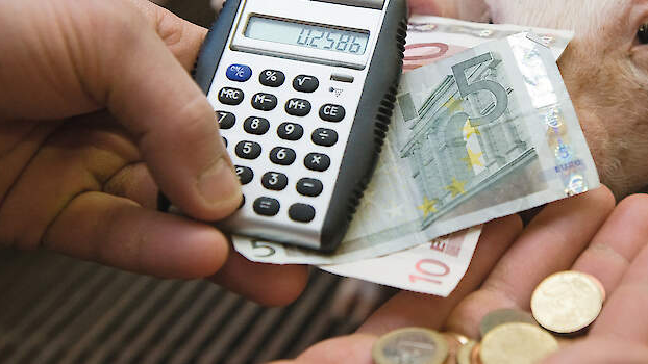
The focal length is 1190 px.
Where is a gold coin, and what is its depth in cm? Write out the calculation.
Pixel: (567, 302)
Edge pixels: (532, 311), (603, 290)
Size in the image = √((603 − 532)² + (311 − 290)²) = 74 px
Physical size ≈ 2.3 cm
Distance = focal length × physical size ÷ size in the image = 1190 × 2.3 ÷ 74 = 37.0 cm
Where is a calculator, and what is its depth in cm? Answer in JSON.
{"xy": [302, 99], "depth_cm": 39.7}
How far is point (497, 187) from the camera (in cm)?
39.2
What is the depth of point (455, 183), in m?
0.395
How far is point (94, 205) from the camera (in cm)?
40.6
